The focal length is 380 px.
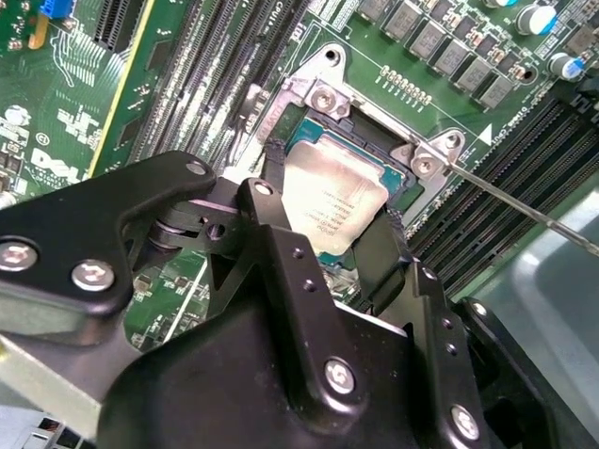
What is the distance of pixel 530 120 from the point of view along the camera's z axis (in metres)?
0.139

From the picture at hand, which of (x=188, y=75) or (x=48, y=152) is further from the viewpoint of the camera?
(x=48, y=152)

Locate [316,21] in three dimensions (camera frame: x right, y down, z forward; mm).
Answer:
(6, -68, 123)

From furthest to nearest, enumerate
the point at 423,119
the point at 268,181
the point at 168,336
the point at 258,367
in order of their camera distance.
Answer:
the point at 168,336 → the point at 423,119 → the point at 268,181 → the point at 258,367

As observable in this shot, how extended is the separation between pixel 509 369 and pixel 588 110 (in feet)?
0.296

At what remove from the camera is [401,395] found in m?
0.075

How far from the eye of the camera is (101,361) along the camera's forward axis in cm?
6.0

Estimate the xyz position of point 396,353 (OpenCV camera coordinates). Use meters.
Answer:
(0.022, 0.029, 0.084)

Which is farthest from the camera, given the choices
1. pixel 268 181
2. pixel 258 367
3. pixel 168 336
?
pixel 168 336

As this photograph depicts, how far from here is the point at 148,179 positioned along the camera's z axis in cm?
8.9

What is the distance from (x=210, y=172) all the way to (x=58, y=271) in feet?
0.173

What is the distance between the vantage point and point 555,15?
11.2 cm

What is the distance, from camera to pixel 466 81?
0.126 m

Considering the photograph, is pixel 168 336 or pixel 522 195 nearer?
pixel 522 195

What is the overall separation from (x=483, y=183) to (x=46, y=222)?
0.121 meters

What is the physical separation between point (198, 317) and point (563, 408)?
6.39 inches

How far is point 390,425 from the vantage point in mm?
67

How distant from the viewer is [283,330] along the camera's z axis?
0.069 meters

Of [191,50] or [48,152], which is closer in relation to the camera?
[191,50]

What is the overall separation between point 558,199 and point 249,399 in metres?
0.152

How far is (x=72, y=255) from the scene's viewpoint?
62 mm

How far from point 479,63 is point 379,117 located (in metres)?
0.036

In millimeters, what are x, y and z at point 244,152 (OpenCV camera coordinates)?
(-22, -29, 147)
